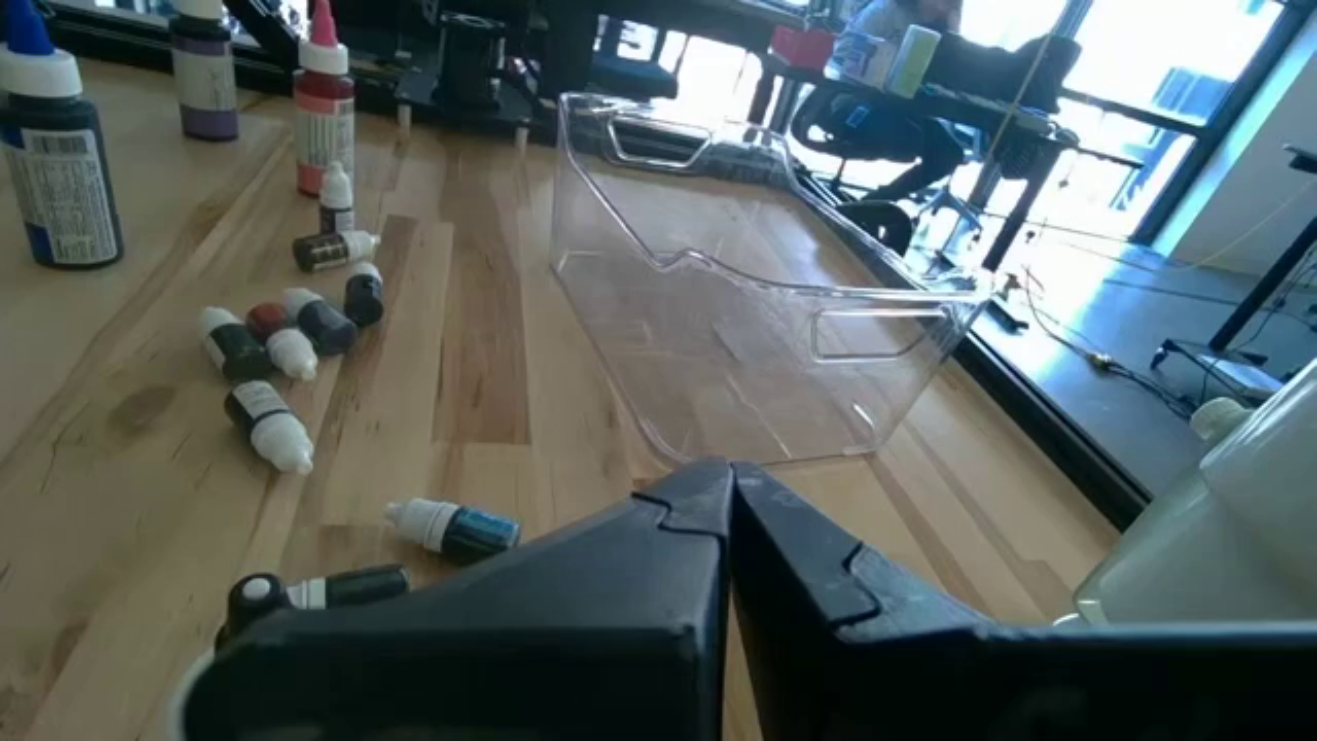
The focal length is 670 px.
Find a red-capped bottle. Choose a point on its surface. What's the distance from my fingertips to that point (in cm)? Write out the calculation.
Where the fingertips would meet: at (736, 483), depth ≈ 10.9 cm
Red-capped bottle: at (322, 83), depth ≈ 41.3 cm
Ahead = object depth − fingertip depth = 41.3 − 10.9 = 30.4 cm
Right of the fingertips ≈ -22.9 cm
Down from the fingertips ≈ -19.8 cm
Total distance = √(ahead² + right² + down²) = √(30.4² + (-22.9)² + (-19.8)²) = 42.9 cm
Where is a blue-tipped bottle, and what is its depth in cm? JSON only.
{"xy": [52, 140], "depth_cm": 28.9}
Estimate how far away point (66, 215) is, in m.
0.31
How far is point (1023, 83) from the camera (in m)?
2.53
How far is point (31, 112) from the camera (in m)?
0.28
